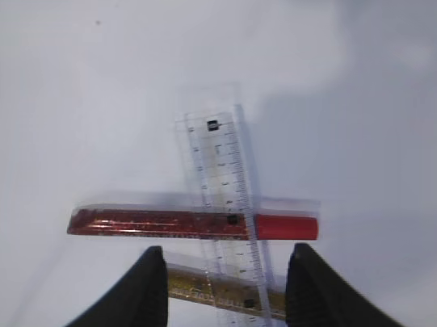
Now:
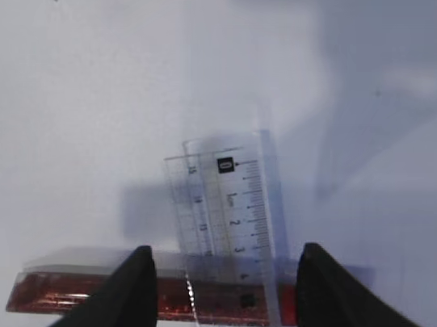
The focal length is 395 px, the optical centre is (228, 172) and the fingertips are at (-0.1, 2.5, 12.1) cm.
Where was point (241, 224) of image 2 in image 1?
[225, 165]
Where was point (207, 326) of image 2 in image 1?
[206, 240]
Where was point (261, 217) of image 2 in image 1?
[238, 161]
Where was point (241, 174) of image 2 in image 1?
[224, 132]
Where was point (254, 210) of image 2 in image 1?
[233, 155]
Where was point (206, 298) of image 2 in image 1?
[204, 220]
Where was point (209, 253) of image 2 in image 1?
[205, 186]
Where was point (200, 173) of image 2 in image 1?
[196, 131]
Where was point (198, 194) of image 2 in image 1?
[196, 145]
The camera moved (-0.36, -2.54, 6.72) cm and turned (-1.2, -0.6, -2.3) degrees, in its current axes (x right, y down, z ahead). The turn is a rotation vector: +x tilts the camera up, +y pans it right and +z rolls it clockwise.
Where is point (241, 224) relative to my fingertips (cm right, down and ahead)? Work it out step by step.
In image 1: (225, 165)
Lens distortion: small
Corrected for the turn = (225, 165) rotated by (1.2, 0.6, 2.3) degrees = (230, 157)
Shift in y = 157 - 224 = -67 px
Pixels from centre = 157 - 172 = -15 px
Depth = (focal length × move down - pixels from centre × move ahead) / shift = (395 × (-2.54) - (-15) × 6.72) / (-67) = (-1003.3 - (-100.8)) / (-67) = -902.5 / (-67) = 13.5 cm
Right of the camera = (x - centre x) × depth / focal length = (241 - 228) × 13.5 / 395 = 0.4 cm
Down from the camera = (y - centre y) × depth / focal length = (224 - 172) × 13.5 / 395 = 1.8 cm
From the fingertips = (right, down, depth) - fingertips = (0.4, 1.8, 13.5) - (-0.1, 2.5, 12.1) = (0.5, -0.7, 1.4) cm
Between the fingers? maybe
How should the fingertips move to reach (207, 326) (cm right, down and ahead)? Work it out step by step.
In image 1: (206, 240)
Lens distortion: small
Corrected for the turn = (206, 240) rotated by (1.2, 0.6, 2.3) degrees = (208, 231)
Shift in y = 231 - 326 = -95 px
Pixels from centre = 231 - 172 = 59 px
Depth = (focal length × move down - pixels from centre × move ahead) / shift = (395 × (-2.54) - 59 × 6.72) / (-95) = (-1003.3 - 396.48) / (-95) = -1399.78 / (-95) = 14.7 cm
Right of the camera = (x - centre x) × depth / focal length = (207 - 228) × 14.7 / 395 = -0.8 cm
Down from the camera = (y - centre y) × depth / focal length = (326 - 172) × 14.7 / 395 = 5.7 cm
From the fingertips = (right, down, depth) - fingertips = (-0.8, 5.7, 14.7) - (-0.1, 2.5, 12.1) = (-0.7, 3.2, 2.6) cm
Between the fingers? no
